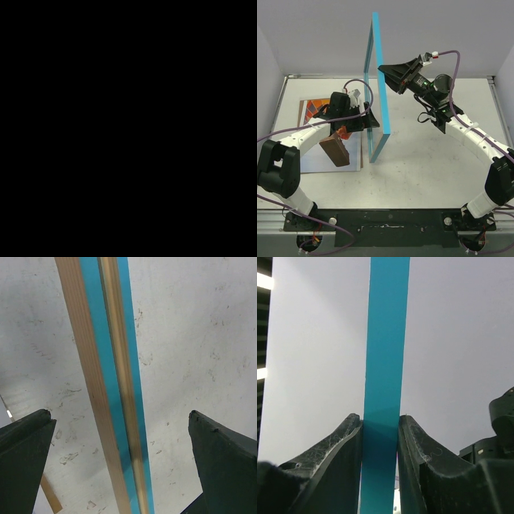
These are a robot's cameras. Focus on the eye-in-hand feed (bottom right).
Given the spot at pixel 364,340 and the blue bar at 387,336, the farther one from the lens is the spot at pixel 364,340.
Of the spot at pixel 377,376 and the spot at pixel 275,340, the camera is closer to the spot at pixel 377,376.
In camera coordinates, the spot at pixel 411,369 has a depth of 70.1 cm.
